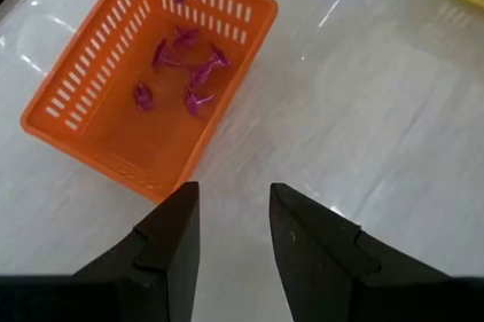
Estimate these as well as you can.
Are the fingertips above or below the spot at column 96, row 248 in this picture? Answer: above
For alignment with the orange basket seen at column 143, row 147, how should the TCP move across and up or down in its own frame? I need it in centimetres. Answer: left 5.4 centimetres, then down 4.9 centimetres
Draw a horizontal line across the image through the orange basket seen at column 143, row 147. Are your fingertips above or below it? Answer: below
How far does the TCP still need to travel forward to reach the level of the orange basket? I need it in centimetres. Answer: around 16.3 centimetres
